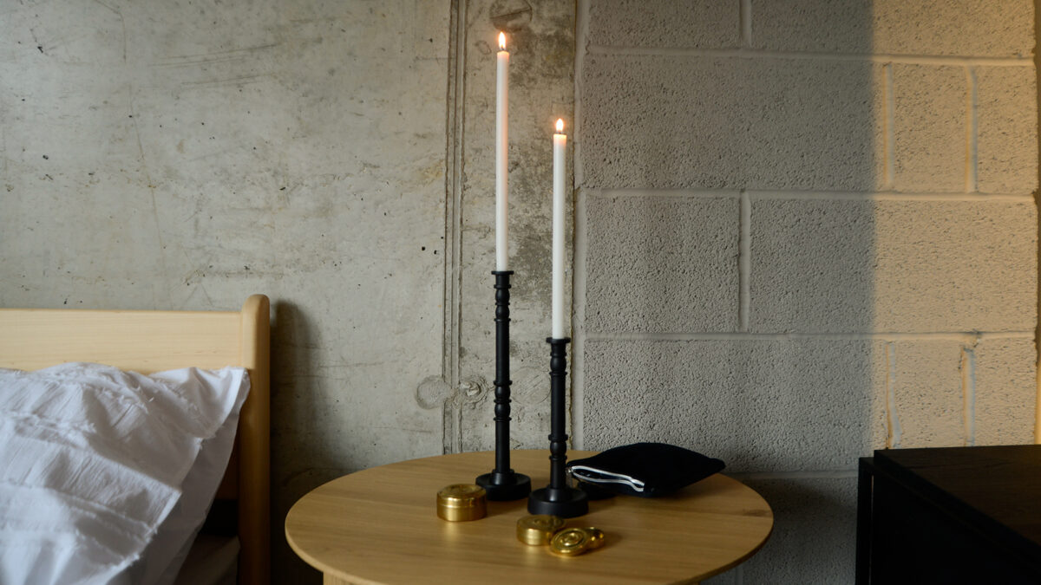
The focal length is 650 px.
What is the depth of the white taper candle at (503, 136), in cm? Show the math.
Edge pixels: (503, 31), (501, 271)
Physical size ~ 33.1 cm
Apparent size = sqrt((503 - 501)**2 + (271 - 31)**2) = 240 px
Distance from the camera = focal length * physical size / apparent size = 650 * 33.1 / 240 = 89.6 cm
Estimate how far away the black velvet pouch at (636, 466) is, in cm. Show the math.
Edge pixels: (567, 467), (725, 467)
Physical size ~ 24.2 cm
Apparent size = 725 - 567 = 158 px
Distance from the camera = focal length * physical size / apparent size = 650 * 24.2 / 158 = 99.6 cm
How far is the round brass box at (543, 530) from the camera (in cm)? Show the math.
Edge pixels: (516, 526), (565, 526)
Physical size ~ 6.1 cm
Apparent size = 565 - 516 = 49 px
Distance from the camera = focal length * physical size / apparent size = 650 * 6.1 / 49 = 80.9 cm
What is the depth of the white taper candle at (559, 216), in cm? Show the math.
Edge pixels: (559, 119), (557, 339)
Physical size ~ 29.4 cm
Apparent size = sqrt((559 - 557)**2 + (339 - 119)**2) = 220 px
Distance from the camera = focal length * physical size / apparent size = 650 * 29.4 / 220 = 86.9 cm
